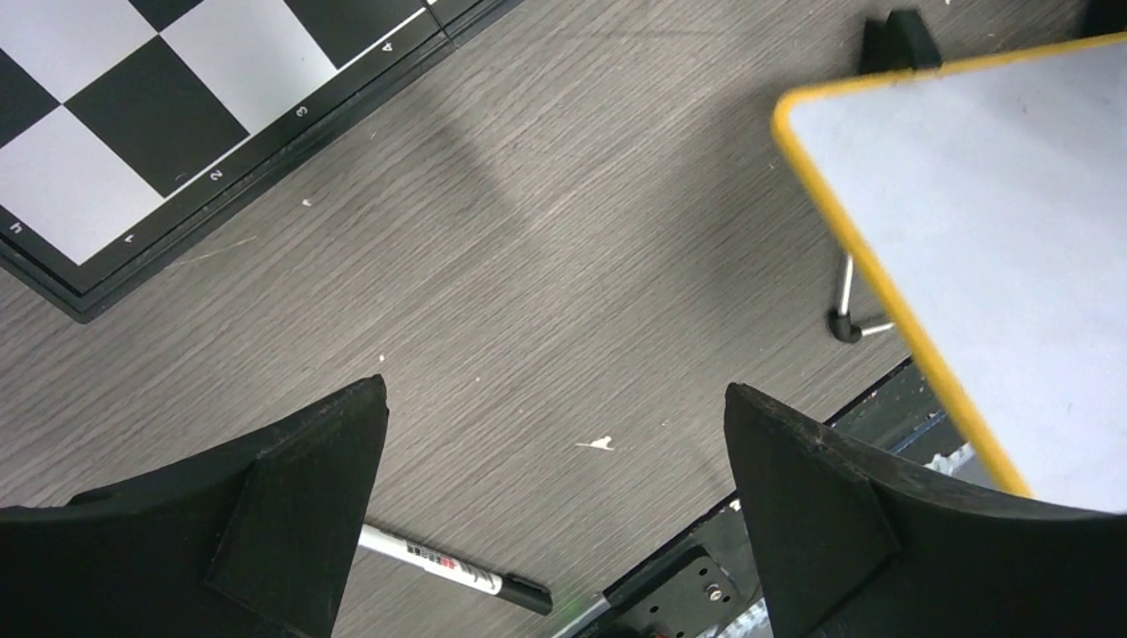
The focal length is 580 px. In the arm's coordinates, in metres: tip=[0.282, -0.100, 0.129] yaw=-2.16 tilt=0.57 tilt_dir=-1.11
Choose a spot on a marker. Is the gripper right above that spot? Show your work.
Marker: at (511, 588)
Spot straight below the gripper: (476, 269)
Error right in the picture ≈ 0.009 m
Error up in the picture ≈ -0.189 m
Picture right, in the arm's axes = (cos(yaw), sin(yaw)) = (cos(-2.16), sin(-2.16)) = (-0.556, -0.831)
Picture up, in the arm's axes = (-sin(yaw), cos(yaw)) = (0.831, -0.556)
Move = error right × picture right + error up × picture up = 0.009 × (-0.556, -0.831) + (-0.189) × (0.831, -0.556) = (-0.162, 0.098) m
Target = tip + move = (0.282, -0.100) + (-0.162, 0.098) = (0.120, -0.002) m
Distance to move = √((-0.162)² + 0.098²) = 0.189 m
Lined up (within 0.02 m)? 0.189 ≥ 0.02, so no
